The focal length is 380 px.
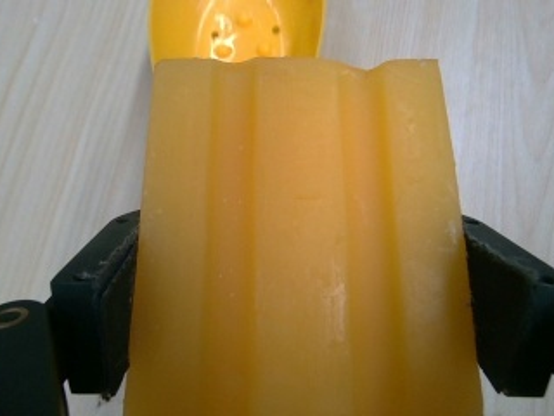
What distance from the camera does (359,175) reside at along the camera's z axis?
7.9cm

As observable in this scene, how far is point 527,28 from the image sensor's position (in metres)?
0.218

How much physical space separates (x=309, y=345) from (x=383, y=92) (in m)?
0.055

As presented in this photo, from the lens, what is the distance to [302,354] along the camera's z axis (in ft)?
0.235

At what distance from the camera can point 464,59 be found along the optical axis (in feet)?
0.706

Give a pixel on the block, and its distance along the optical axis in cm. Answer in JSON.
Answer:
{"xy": [298, 243], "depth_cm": 7.6}

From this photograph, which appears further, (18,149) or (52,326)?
(18,149)

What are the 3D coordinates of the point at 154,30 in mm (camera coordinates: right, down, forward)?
(-63, -92, 191)

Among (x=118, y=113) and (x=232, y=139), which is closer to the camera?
(x=232, y=139)

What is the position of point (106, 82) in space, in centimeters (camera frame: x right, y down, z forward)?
(-10.1, -7.4, 21.7)

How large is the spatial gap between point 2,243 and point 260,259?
195mm

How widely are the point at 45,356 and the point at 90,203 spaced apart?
6.58 inches

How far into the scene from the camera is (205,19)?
0.197 metres

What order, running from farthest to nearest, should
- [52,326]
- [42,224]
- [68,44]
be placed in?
[68,44] → [42,224] → [52,326]

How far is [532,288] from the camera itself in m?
0.066

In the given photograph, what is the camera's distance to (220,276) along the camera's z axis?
0.244 ft

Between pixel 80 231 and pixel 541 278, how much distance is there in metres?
0.204

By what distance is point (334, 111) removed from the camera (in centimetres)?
8.1
